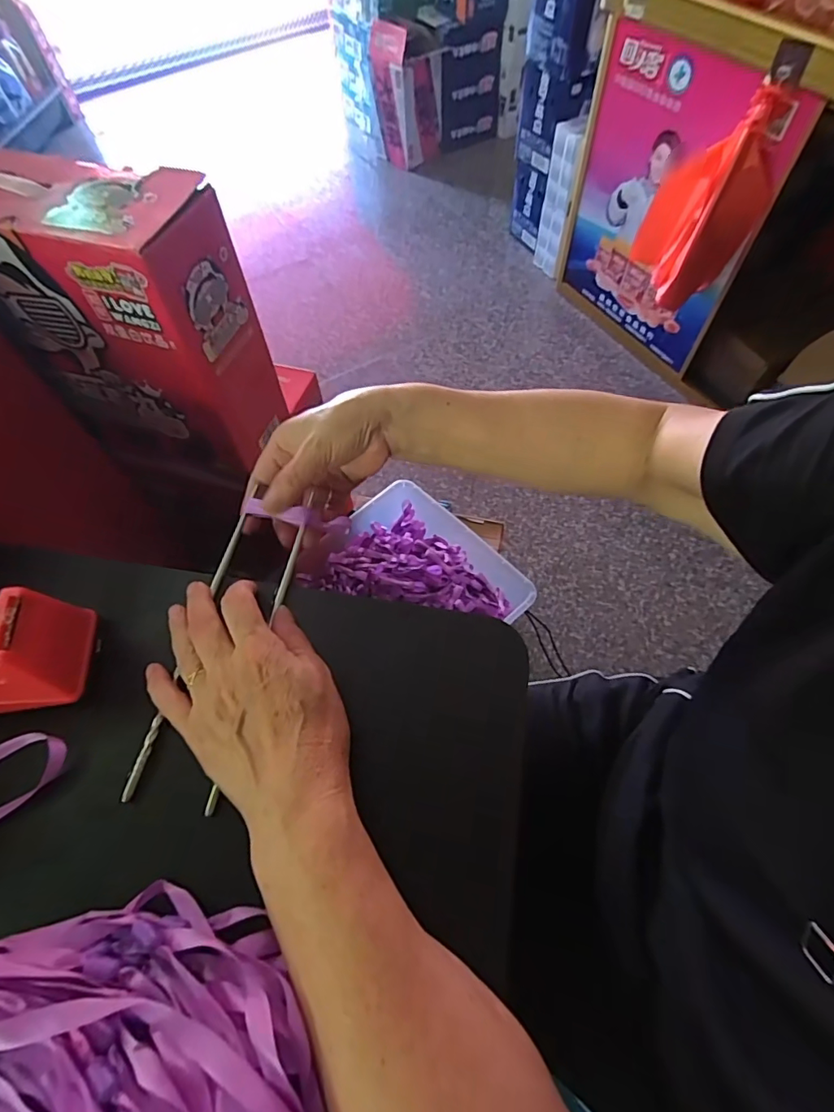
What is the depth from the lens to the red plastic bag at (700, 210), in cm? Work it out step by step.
Opposite edges: (791, 98), (650, 281)
Actual span across the line of sight ≈ 51.5 cm
Apparent span = √((791 - 650)² + (281 - 98)²) = 231 px
Focal length ≈ 500 px
Distance = focal length · actual span / apparent span = 500 · 51.5 / 231 = 111.5 cm
